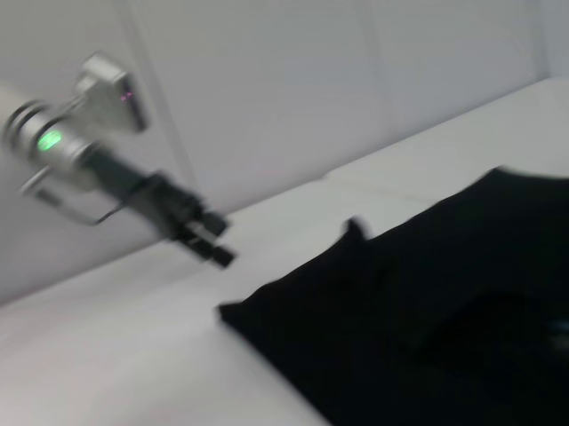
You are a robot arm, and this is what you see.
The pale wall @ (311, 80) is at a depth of 0.906 metres.
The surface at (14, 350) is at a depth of 0.599 metres.
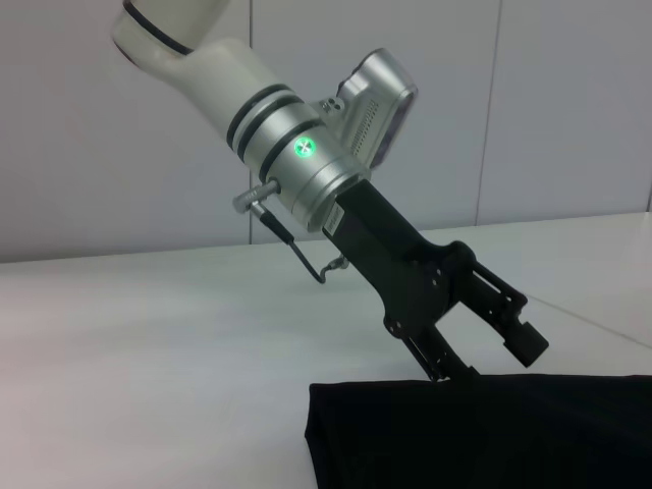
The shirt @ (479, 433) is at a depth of 0.385 metres.
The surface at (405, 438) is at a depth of 0.375 metres.
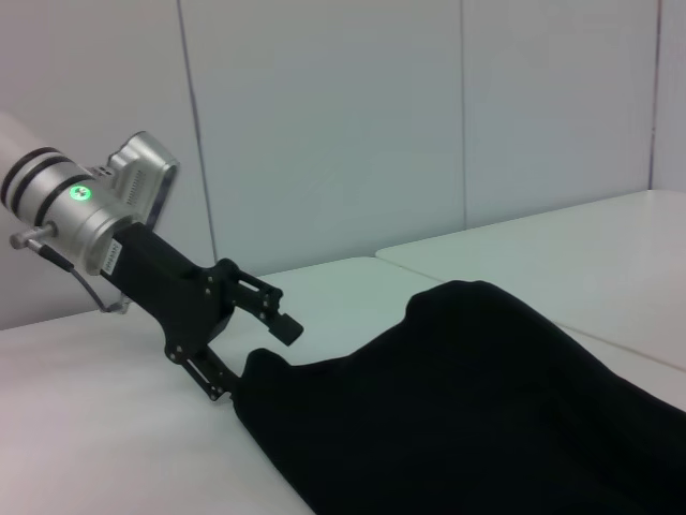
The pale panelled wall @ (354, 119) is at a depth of 0.852 metres.
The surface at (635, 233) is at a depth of 0.892 metres.
